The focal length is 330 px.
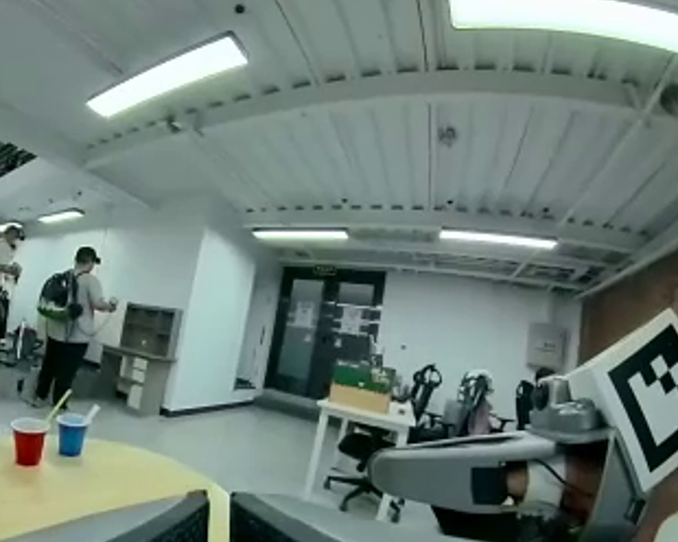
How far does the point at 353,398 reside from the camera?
217.7 centimetres

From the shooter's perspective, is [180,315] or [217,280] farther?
[217,280]

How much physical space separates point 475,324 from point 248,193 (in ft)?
13.478

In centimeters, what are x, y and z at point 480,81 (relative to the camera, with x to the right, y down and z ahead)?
(98.4, -125.0, 221.2)

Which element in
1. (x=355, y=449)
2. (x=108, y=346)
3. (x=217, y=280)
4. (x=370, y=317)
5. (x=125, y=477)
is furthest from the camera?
(x=370, y=317)

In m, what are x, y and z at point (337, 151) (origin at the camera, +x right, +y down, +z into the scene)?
(0.024, -1.181, 3.399)

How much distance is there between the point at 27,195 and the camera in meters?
3.990

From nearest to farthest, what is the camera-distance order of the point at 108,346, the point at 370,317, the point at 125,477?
1. the point at 125,477
2. the point at 108,346
3. the point at 370,317

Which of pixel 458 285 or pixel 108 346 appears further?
pixel 458 285

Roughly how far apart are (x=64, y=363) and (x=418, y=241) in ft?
16.019

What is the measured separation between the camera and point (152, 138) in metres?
2.839

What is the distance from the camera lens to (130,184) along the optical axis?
3.974 meters

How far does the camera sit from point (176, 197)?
4.315m

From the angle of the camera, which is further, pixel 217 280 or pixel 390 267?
pixel 390 267

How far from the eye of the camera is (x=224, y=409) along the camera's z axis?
450.3 cm

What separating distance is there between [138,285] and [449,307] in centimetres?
490.8

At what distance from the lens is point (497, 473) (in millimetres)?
149

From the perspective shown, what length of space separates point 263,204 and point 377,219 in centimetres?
154.8

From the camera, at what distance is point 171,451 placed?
235.6 cm

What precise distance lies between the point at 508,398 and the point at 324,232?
394.8cm

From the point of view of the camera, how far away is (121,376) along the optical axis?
3487mm

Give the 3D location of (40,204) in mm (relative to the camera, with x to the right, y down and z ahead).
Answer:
(-5052, -1507, 4337)

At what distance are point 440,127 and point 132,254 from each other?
408.5 cm
